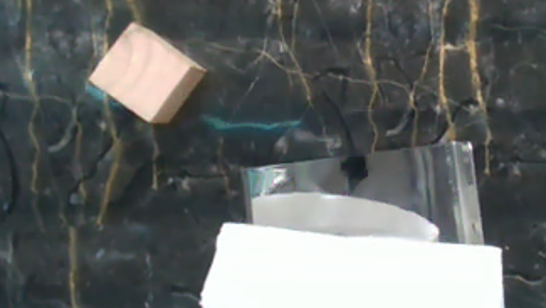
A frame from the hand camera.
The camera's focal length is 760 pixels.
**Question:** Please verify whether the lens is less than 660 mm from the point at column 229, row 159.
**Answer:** Yes.

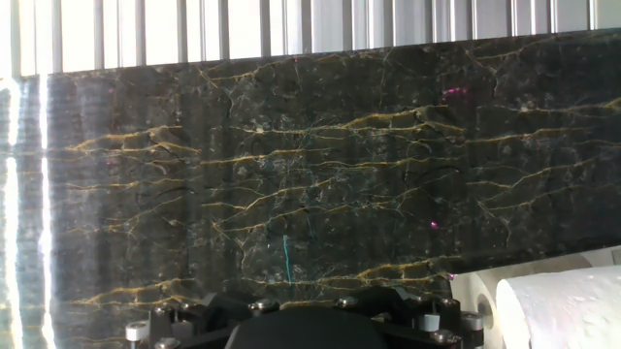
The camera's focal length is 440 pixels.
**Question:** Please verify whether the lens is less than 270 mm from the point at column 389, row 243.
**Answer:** No.

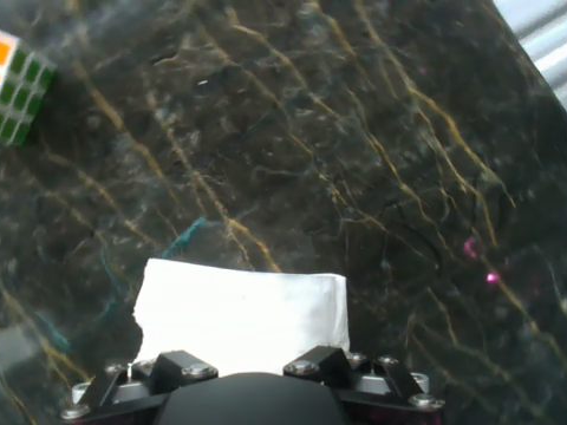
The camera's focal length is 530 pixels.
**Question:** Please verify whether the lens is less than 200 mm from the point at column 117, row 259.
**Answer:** No.

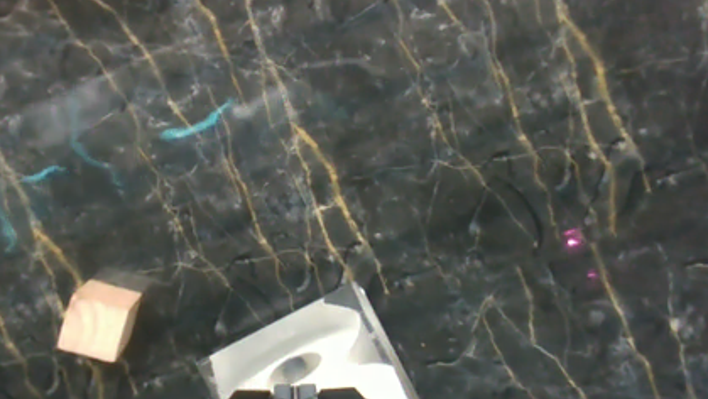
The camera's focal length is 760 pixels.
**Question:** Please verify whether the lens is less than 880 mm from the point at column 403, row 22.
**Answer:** Yes.

